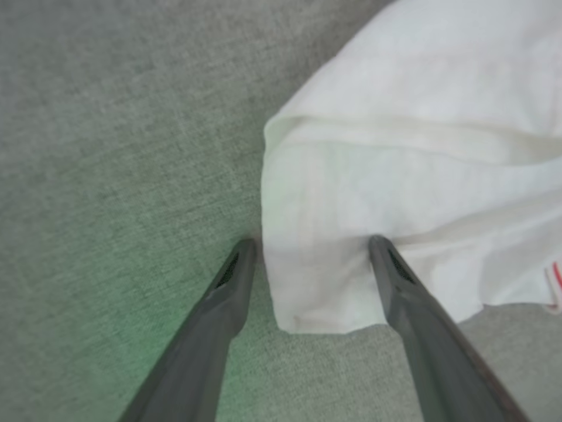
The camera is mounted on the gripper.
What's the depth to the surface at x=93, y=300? About 4.1 in
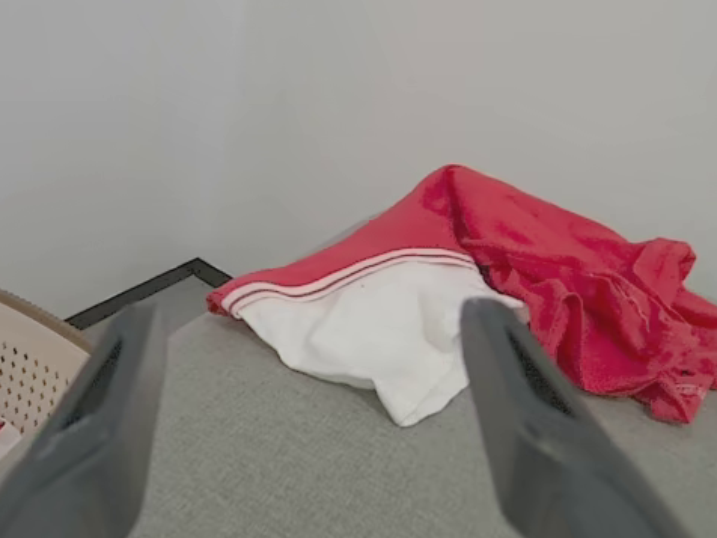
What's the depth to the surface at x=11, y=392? About 29.8 in
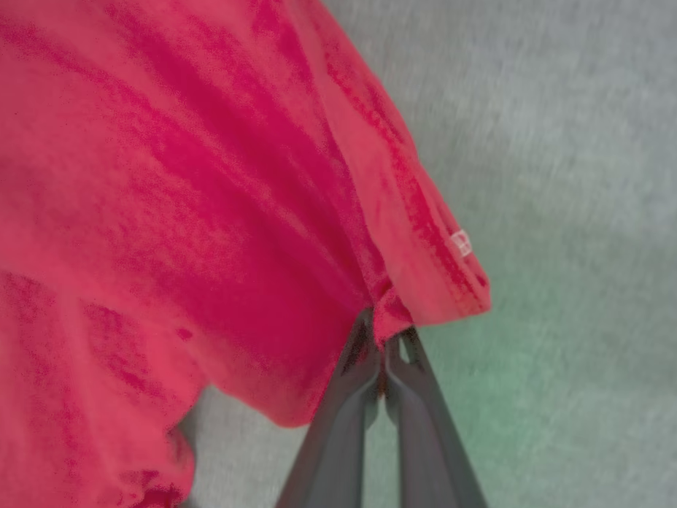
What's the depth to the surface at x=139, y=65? About 4.0 in
